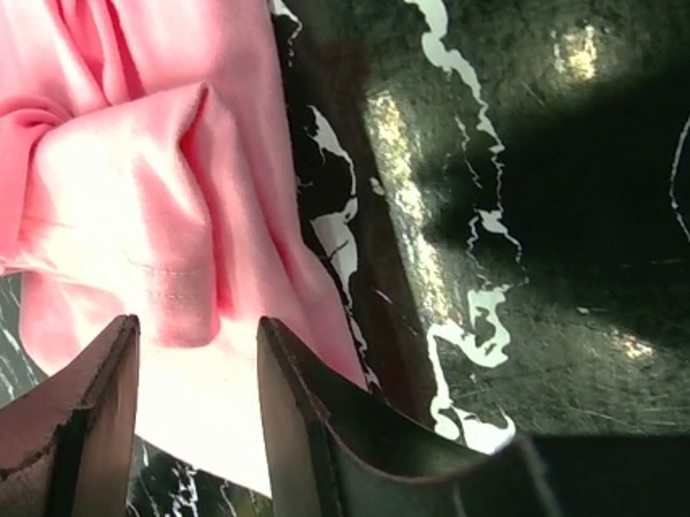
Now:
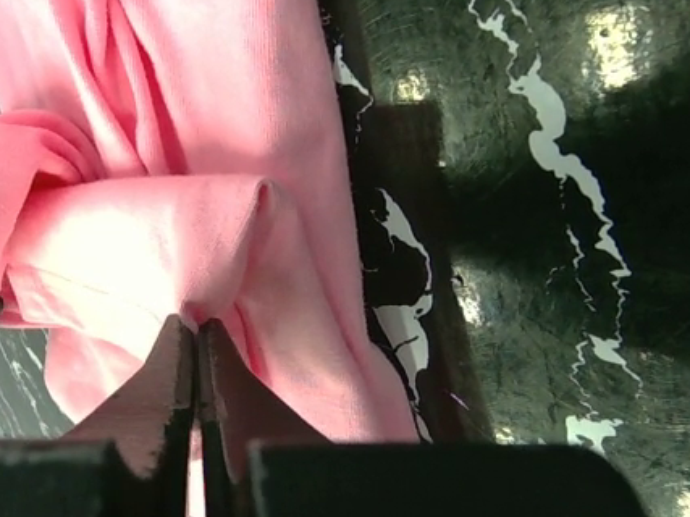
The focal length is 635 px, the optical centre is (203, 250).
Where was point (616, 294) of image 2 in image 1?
[495, 169]
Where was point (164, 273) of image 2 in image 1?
[124, 185]
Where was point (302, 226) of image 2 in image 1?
[243, 137]
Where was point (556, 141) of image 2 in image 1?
[442, 39]
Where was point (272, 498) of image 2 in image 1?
on the gripper
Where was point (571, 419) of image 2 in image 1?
[471, 293]
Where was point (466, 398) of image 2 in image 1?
[389, 292]
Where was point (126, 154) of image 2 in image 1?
[93, 94]
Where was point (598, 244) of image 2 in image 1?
[479, 126]
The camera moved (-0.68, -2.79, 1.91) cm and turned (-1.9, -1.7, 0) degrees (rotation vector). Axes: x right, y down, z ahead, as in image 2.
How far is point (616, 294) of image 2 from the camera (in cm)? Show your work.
Match in image 1: (495, 169)
Lens distortion: small
Without the rotation = (495, 169) rotated by (1.9, 1.7, 0) degrees = (520, 146)
Disparity in y = 146 − 294 = -148 px
Pixels from centre = 146 − 250 = -104 px
Depth = (focal length × move down − pixels from centre × move ahead) / disparity = (635 × (-2.79) − (-104) × 1.91) / (-148) = (-1771.65 − (-198.64)) / (-148) = -1573.01 / (-148) = 10.6 cm
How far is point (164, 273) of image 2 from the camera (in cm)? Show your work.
Match in image 1: (124, 185)
Lens distortion: small
Without the rotation = (124, 185) rotated by (1.9, 1.7, 0) degrees = (143, 164)
Disparity in y = 164 − 273 = -109 px
Pixels from centre = 164 − 250 = -86 px
Depth = (focal length × move down − pixels from centre × move ahead) / disparity = (635 × (-2.79) − (-86) × 1.91) / (-109) = (-1771.65 − (-164.26)) / (-109) = -1607.39 / (-109) = 14.7 cm
